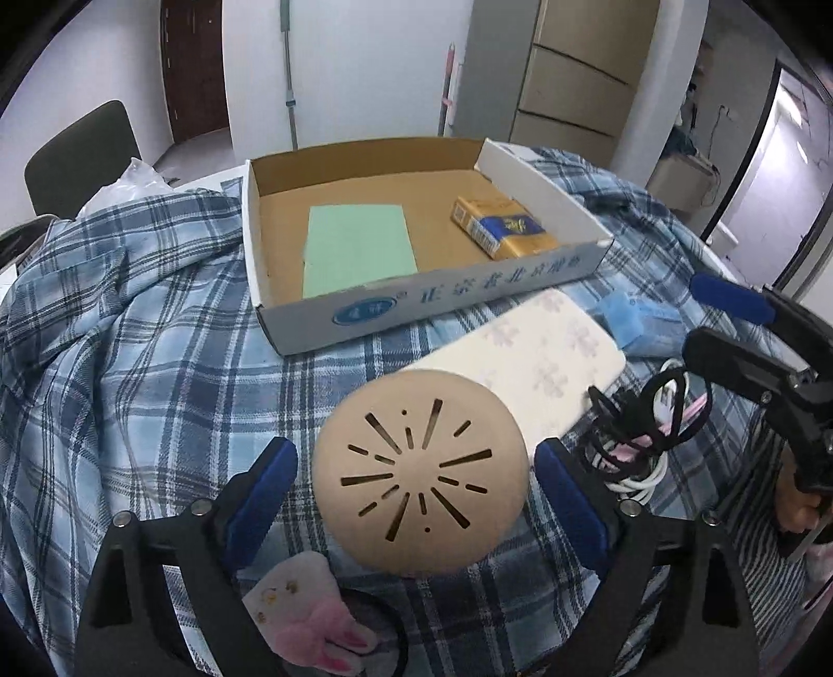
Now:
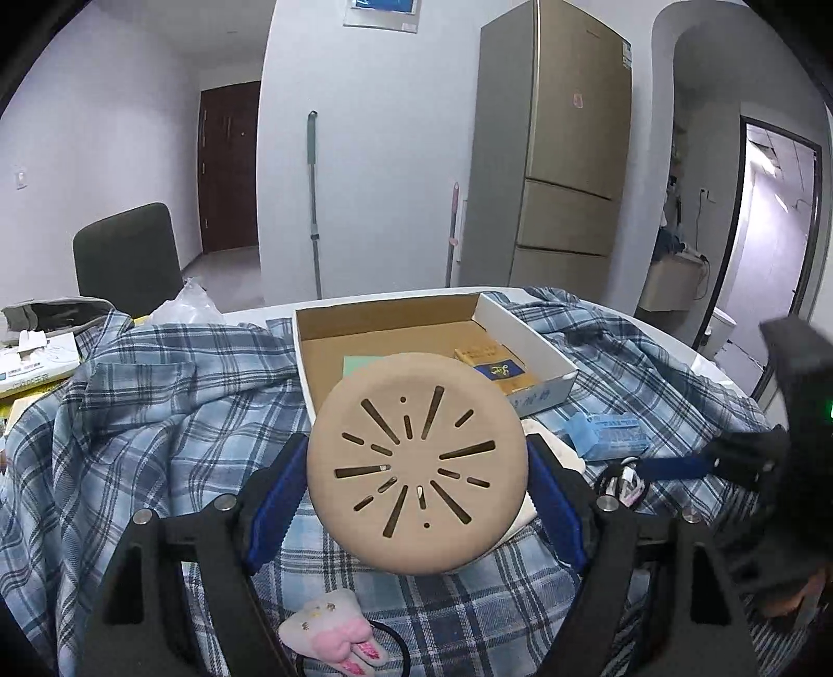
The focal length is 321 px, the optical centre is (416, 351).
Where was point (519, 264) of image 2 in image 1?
[520, 129]
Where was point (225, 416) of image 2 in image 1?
[161, 306]
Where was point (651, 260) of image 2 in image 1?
[661, 154]
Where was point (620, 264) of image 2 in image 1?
[628, 149]
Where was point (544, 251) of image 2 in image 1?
[548, 120]
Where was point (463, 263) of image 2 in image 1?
[456, 127]
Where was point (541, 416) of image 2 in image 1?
[566, 289]
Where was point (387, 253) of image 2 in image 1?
[372, 115]
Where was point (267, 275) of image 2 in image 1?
[239, 149]
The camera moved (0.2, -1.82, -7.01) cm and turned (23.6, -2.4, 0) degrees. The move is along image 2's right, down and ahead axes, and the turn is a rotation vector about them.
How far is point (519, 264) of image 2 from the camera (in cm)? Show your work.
Match in image 1: (520, 129)
Lens distortion: too large to triangulate
Depth ≈ 109.3 cm
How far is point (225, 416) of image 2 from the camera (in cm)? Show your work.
Match in image 1: (161, 306)
Lens distortion: too large to triangulate
Depth ≈ 23.8 cm
